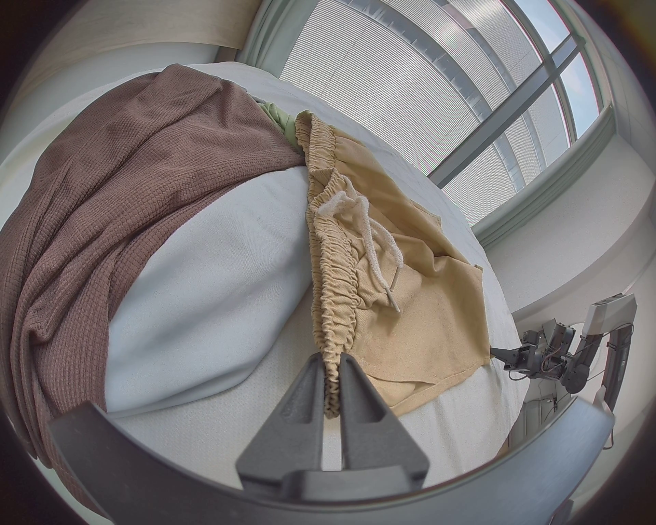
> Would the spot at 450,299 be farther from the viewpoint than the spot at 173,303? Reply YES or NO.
YES
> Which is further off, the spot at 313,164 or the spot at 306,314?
the spot at 313,164
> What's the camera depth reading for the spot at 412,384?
13.4 centimeters
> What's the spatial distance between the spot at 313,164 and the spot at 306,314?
13.7 centimeters
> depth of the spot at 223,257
9.1 centimeters
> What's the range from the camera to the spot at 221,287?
8.8 centimeters
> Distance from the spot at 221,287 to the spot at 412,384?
17.4 centimeters
